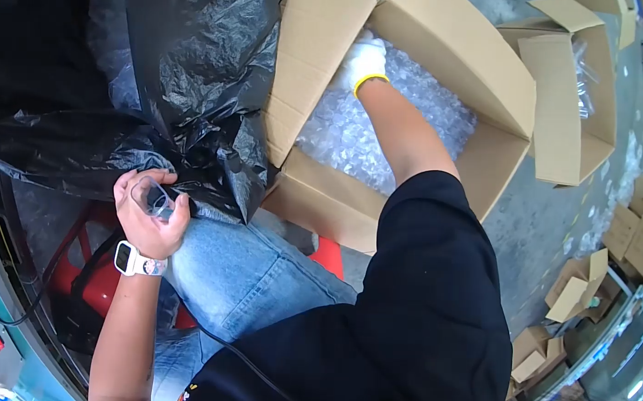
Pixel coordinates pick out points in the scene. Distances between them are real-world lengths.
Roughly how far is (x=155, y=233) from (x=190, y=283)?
100mm

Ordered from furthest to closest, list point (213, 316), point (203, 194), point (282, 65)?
point (282, 65) → point (213, 316) → point (203, 194)

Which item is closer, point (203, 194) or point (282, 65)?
point (203, 194)

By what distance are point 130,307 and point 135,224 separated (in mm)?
112

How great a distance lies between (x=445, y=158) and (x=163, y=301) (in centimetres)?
75.5

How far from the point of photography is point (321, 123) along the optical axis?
0.67 metres

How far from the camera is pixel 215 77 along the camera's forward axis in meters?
0.39

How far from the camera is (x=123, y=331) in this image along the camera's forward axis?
0.26 meters

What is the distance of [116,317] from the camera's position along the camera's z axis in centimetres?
26.6

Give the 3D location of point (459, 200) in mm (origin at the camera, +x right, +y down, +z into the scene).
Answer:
(153, 0, 285)

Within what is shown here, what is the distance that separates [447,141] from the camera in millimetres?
734

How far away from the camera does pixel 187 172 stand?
1.243ft

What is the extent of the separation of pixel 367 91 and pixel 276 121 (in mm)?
164

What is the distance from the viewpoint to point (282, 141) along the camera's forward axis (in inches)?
18.42

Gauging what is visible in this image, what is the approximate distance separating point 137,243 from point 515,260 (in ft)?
5.93

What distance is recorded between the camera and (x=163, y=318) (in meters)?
0.62

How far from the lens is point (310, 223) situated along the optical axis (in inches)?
25.15

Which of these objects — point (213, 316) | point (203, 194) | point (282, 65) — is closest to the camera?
point (203, 194)

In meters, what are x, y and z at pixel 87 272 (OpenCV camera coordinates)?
(-0.622, 0.200, 0.546)

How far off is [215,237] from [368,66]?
400 millimetres

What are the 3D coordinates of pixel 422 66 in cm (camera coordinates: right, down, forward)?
(26.4, -33.2, 62.0)

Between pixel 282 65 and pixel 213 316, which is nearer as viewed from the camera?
pixel 213 316
